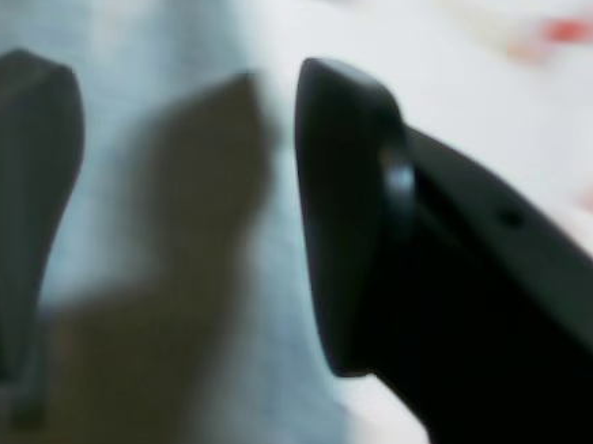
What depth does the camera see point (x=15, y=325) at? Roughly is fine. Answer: Around 9 centimeters
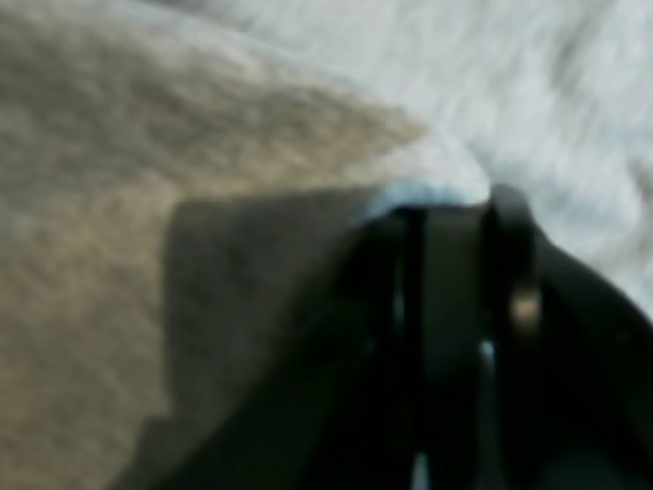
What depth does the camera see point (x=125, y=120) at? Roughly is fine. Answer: Around 14 centimeters
